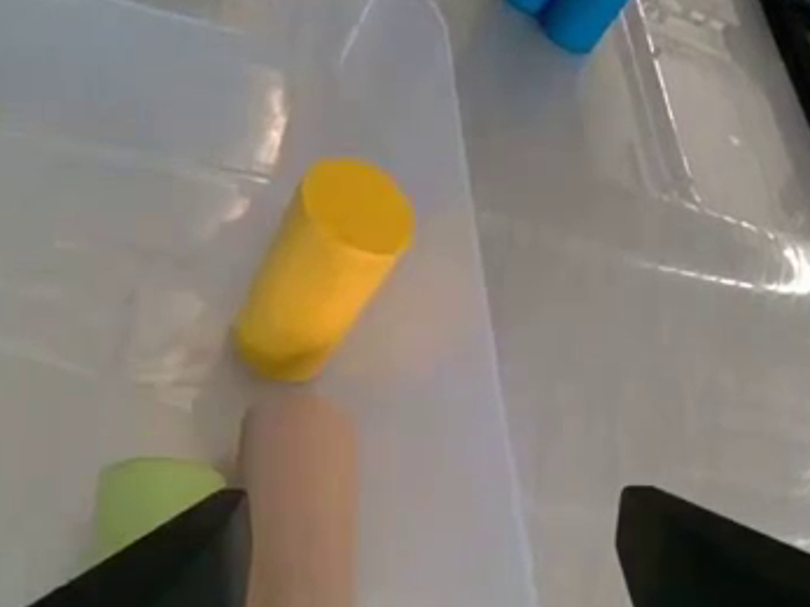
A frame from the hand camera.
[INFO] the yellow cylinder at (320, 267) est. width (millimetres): 28
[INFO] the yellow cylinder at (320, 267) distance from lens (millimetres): 180
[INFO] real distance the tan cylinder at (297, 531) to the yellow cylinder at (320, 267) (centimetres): 6
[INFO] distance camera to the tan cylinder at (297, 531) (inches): 7
